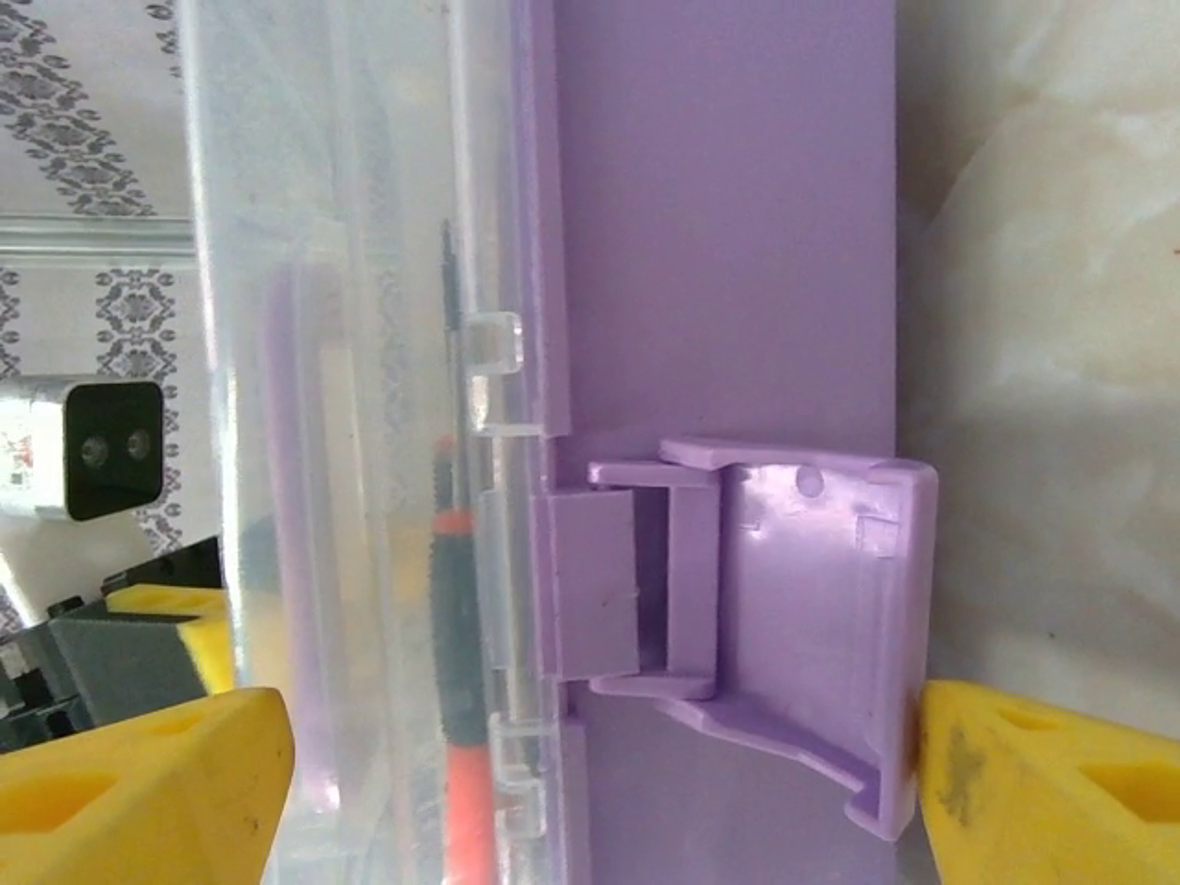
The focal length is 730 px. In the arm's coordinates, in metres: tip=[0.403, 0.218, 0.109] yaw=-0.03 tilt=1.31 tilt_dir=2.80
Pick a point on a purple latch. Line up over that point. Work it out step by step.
Purple latch: at (814, 542)
Spot straight below the gripper: (779, 696)
Offset right in the picture ≈ 0.002 m
Offset up in the picture ≈ 0.022 m
Picture right, in the arm's axes = (cos(yaw), sin(yaw)) = (cos(-0.03), sin(-0.03)) = (1.000, -0.030)
Picture up, in the arm's axes = (-sin(yaw), cos(yaw)) = (0.030, 1.000)
Move = offset right × picture right + offset up × picture up = 0.002 × (1.000, -0.030) + 0.022 × (0.030, 1.000) = (0.003, 0.022) m
New position = tip + move = (0.403, 0.218) + (0.003, 0.022) = (0.406, 0.240) m
Distance to move = √(0.003² + 0.022²) = 0.022 m
Lined up already (within 0.02 m)? 0.022 ≥ 0.02, so no
